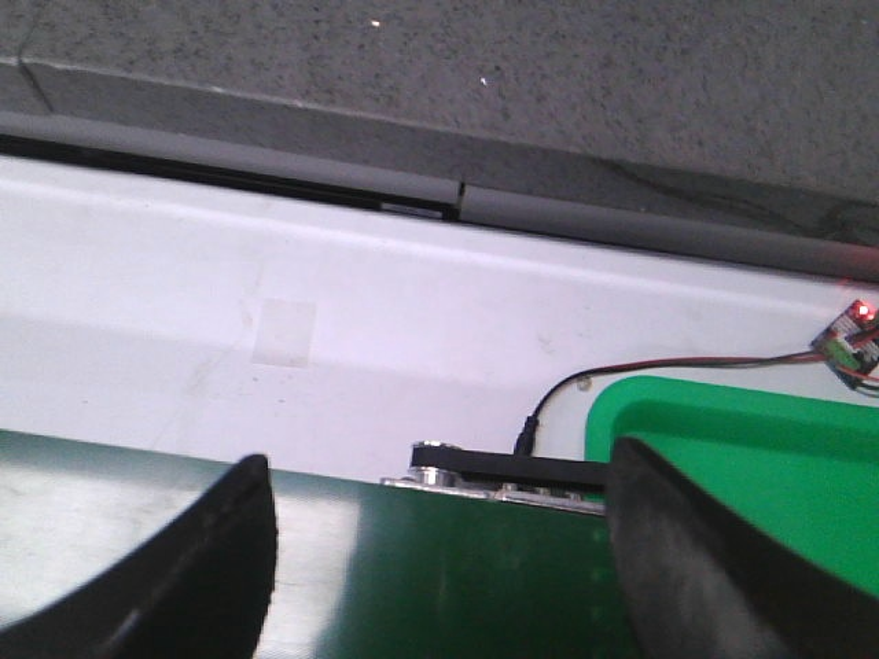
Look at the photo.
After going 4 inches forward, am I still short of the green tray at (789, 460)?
yes
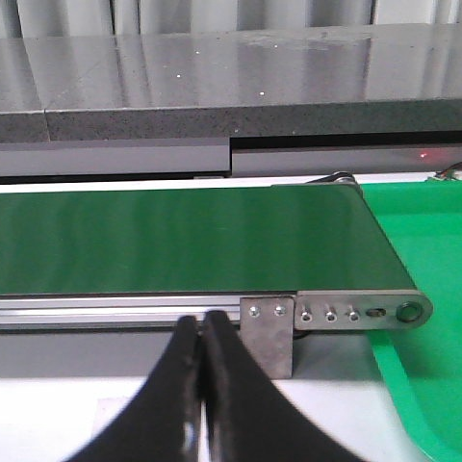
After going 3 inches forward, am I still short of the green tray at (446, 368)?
yes
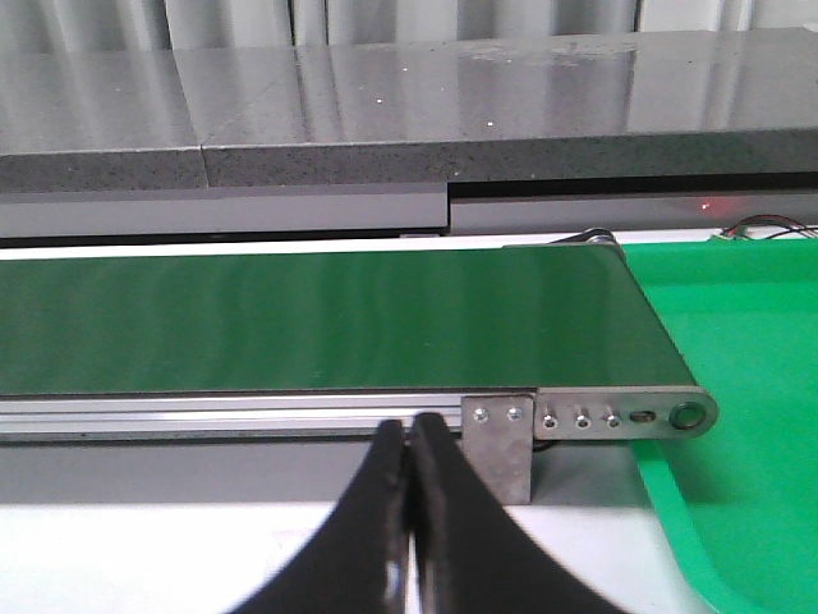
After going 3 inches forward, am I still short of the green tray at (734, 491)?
yes
